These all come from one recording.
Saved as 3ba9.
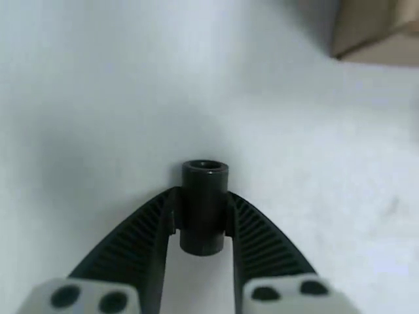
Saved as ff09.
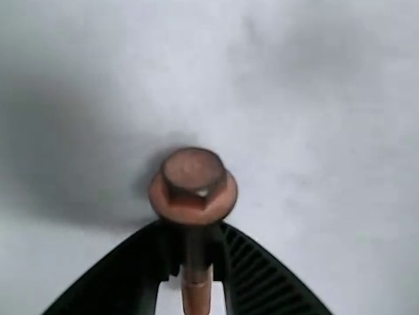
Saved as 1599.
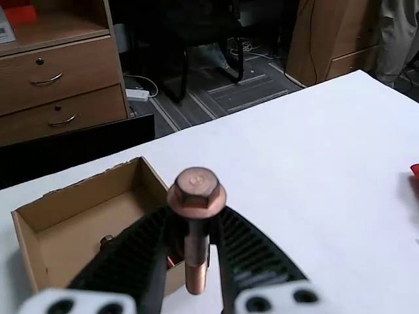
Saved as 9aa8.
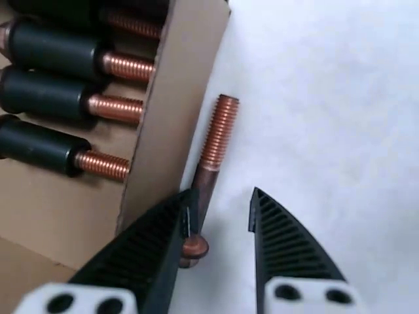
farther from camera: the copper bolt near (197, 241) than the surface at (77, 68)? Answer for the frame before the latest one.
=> No.
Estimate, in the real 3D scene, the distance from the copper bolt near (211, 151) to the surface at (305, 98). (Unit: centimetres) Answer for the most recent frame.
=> 4.4 centimetres.
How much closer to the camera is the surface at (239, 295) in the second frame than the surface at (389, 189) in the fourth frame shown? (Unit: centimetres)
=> 2.8 centimetres.
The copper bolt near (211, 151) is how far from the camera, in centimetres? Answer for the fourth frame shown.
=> 12.8 centimetres.
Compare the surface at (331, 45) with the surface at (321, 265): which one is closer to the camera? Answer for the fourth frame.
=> The surface at (321, 265).
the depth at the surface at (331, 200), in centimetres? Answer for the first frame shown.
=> 13.2 centimetres.
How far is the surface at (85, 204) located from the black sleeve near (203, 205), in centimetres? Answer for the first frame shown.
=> 6.7 centimetres.
